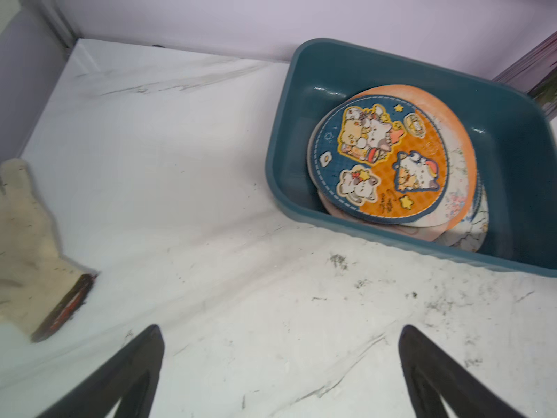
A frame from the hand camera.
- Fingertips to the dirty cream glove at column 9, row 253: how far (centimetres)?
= 32.9
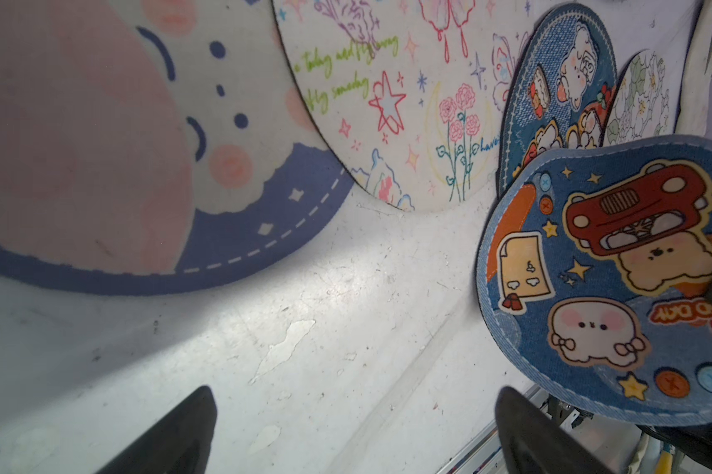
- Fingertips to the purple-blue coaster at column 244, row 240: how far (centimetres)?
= 7.5
